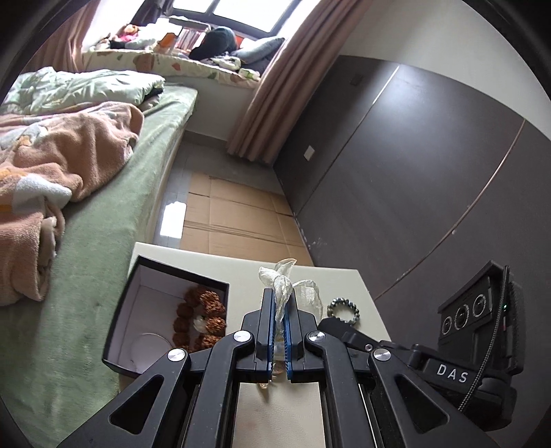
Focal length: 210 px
Could you tell me how far apart the surface at (236,187) and the surface at (260,319) really are, in meters? 1.309 m
What's the depth of the surface at (260,319) in this frame, in meters? 0.096 m
How far from the camera would you say the surface at (191,118) is, in meters? 1.338 m
depth from camera for the surface at (170,176)
Report lengths in meters. 1.091 m
How distant is the surface at (170,176) from the surface at (327,155), in meters? 0.936 m
Could you work out the distance between the surface at (191,118) and the surface at (115,336), in meters? 1.656 m
Where along the depth axis is the surface at (193,388), counting from the camera, in meters? 0.061 m
I need to know: is the surface at (115,336) nearer the camera than the surface at (236,187) is? Answer yes or no. yes
